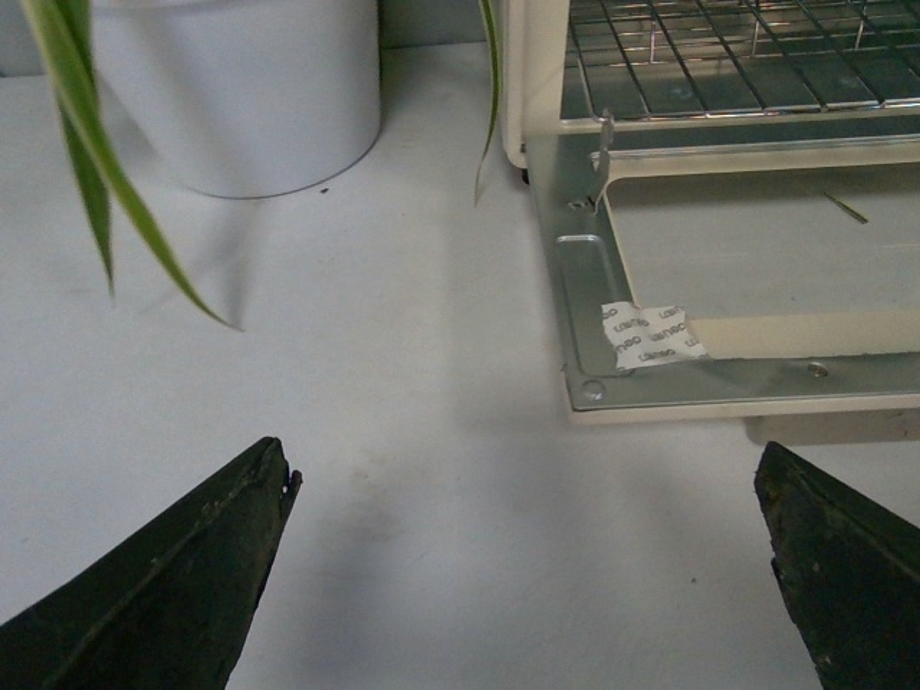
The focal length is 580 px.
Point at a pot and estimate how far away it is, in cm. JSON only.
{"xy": [243, 86], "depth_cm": 27.3}
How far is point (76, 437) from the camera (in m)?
0.234
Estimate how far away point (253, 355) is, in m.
0.257
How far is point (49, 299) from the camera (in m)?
0.290
